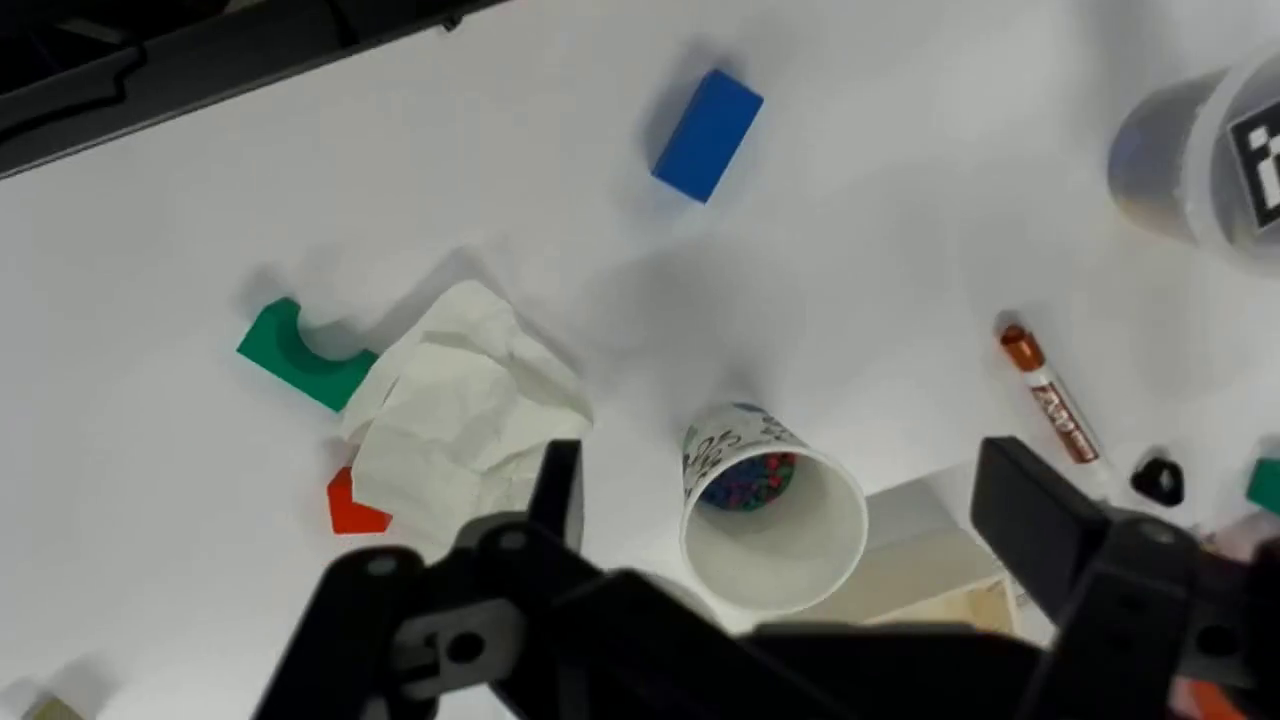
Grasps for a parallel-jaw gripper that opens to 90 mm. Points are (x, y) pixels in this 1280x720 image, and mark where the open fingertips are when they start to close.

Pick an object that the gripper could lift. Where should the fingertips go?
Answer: [[662, 112], [745, 164]]

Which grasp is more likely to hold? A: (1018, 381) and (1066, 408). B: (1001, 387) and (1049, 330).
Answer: B

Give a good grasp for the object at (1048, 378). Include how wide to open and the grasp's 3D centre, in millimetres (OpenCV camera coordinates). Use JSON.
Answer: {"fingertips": [[1015, 411], [1069, 377]], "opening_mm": 37, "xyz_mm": [243, 19, 448]}

